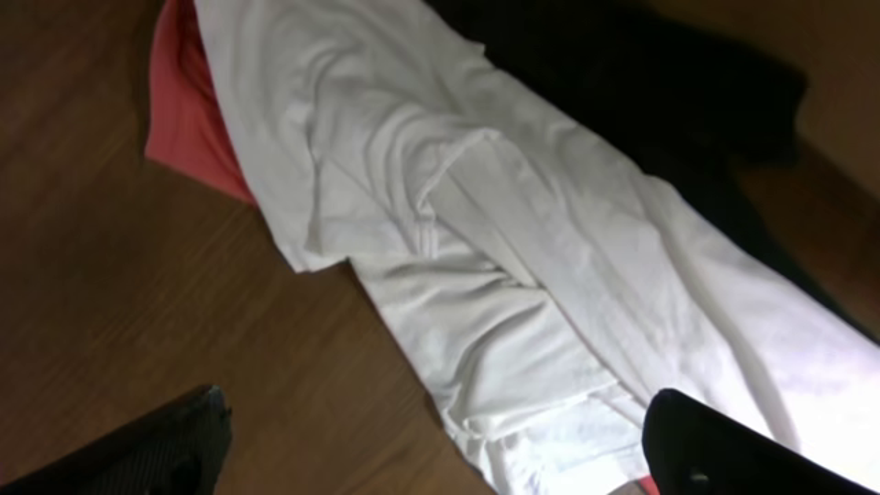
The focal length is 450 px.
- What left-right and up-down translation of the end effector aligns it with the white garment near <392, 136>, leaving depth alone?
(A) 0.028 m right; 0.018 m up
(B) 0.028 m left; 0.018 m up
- B
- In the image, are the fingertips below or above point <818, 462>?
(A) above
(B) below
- A
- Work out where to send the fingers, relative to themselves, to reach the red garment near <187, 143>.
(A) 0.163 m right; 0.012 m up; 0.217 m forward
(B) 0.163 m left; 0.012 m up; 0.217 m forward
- B
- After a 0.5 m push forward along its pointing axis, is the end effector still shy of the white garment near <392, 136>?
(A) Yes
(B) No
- B
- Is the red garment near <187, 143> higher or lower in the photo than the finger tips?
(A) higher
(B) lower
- A
